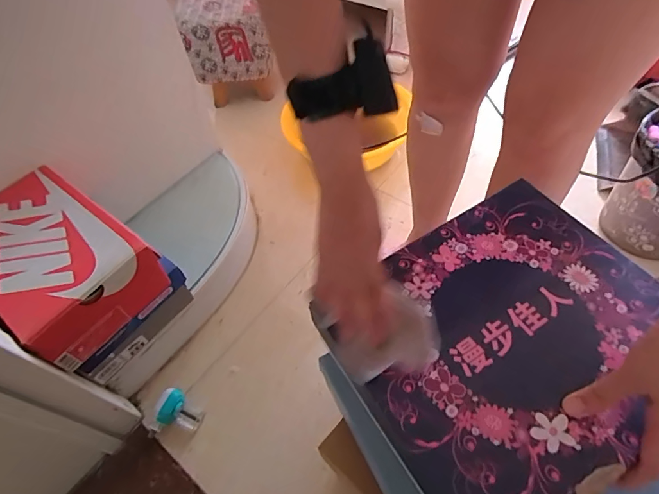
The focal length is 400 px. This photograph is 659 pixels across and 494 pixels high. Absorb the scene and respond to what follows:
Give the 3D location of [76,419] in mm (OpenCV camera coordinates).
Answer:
(-441, 301, 691)

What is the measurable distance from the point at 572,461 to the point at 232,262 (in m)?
0.778

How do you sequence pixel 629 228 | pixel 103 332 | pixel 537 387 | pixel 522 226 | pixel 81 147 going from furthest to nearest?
pixel 629 228, pixel 81 147, pixel 103 332, pixel 537 387, pixel 522 226

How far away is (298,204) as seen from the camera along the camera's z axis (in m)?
1.061

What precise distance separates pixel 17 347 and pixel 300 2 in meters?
0.554

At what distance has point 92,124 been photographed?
76.8 centimetres

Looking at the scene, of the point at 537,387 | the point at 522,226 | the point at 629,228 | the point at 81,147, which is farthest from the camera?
the point at 629,228

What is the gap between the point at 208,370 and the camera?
2.753 ft

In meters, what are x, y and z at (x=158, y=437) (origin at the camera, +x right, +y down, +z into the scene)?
(-0.328, 0.365, 0.760)

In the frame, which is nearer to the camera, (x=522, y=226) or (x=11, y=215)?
(x=522, y=226)

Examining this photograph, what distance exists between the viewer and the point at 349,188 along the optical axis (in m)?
0.387

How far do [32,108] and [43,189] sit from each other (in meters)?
0.156

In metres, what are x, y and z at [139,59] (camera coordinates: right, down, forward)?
(-0.400, -0.393, 0.836)

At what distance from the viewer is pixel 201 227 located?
105.4 centimetres

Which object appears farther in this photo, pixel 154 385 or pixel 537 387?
pixel 154 385

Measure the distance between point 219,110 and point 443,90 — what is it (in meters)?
0.978

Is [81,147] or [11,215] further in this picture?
[81,147]

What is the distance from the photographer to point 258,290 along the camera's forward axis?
3.119 feet

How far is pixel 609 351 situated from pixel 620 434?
70 millimetres

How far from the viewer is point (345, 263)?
378mm

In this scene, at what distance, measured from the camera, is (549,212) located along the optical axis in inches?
18.08

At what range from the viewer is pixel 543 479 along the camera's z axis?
316mm

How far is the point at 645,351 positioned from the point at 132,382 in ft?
2.728
